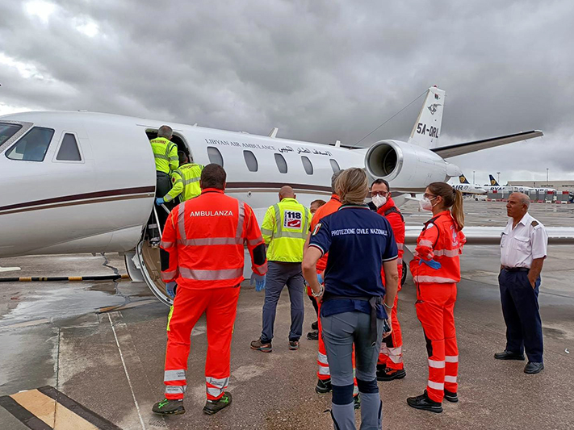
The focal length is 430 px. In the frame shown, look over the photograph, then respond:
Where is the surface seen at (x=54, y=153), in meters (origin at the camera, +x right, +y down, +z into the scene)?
(-2.98, -0.79, 5.52)

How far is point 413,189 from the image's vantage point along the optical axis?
1158cm

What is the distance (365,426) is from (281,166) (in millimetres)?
6832

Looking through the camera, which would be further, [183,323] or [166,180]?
[166,180]

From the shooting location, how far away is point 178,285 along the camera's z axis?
148 inches

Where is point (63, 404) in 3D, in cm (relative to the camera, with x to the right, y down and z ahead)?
(-189, 160, 363)

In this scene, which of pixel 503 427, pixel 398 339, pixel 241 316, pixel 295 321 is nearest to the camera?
pixel 503 427

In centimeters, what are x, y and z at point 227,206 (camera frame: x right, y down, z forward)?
(-52, -8, 376)

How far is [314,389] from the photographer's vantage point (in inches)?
159

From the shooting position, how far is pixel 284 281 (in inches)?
200

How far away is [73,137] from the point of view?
228 inches

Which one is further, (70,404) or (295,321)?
(295,321)

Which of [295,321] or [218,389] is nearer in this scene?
[218,389]

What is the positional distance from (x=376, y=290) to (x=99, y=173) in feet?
14.5

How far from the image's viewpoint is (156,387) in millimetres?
4007

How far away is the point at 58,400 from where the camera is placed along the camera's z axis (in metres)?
3.71

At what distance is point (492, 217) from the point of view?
35.4 meters

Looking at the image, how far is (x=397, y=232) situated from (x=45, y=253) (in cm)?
464

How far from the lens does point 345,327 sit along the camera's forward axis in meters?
2.75

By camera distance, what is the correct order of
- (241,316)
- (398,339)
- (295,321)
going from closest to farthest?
1. (398,339)
2. (295,321)
3. (241,316)

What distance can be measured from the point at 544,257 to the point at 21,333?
6.34 m

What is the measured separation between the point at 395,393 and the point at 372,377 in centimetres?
135

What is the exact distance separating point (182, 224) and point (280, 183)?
212 inches
